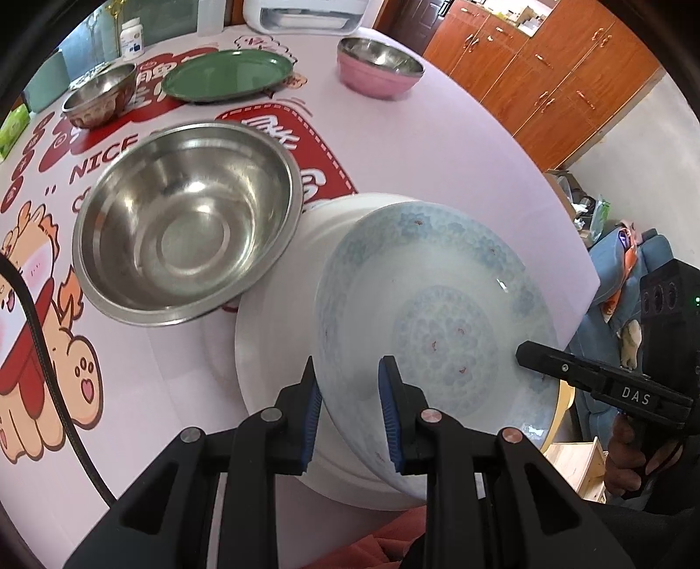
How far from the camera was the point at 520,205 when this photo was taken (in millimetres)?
303

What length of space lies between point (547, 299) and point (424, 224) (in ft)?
0.691

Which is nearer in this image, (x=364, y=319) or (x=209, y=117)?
(x=364, y=319)

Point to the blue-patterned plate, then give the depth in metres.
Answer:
(438, 315), 0.158 metres

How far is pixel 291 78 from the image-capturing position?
0.890 ft

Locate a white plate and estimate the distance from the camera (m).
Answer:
(280, 350), 0.151 m

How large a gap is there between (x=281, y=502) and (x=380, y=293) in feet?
0.468

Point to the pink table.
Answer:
(438, 145)

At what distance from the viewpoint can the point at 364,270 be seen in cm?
14.5

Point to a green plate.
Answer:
[228, 75]

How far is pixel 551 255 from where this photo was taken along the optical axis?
288 millimetres

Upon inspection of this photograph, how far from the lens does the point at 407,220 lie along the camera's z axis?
158 mm

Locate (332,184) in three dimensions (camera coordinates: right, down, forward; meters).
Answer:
(-0.014, -0.097, 0.217)

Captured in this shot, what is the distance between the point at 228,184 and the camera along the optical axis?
0.175 metres

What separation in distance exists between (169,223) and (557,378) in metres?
0.300

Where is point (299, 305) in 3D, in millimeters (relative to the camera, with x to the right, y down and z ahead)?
(-30, 5, 163)

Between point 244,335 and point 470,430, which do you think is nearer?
point 470,430

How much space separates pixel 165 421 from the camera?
124mm

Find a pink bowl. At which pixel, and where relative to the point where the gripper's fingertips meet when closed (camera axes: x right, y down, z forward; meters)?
(377, 71), offset (0.035, -0.302, 0.103)

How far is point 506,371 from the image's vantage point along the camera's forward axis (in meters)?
0.160

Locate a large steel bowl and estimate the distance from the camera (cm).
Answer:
[188, 223], 16.9 cm

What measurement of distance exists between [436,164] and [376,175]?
92 millimetres

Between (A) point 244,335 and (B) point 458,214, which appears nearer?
(A) point 244,335
